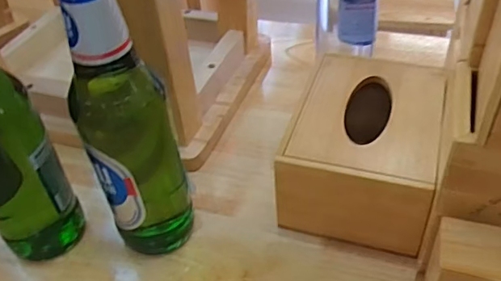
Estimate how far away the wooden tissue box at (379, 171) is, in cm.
43.5
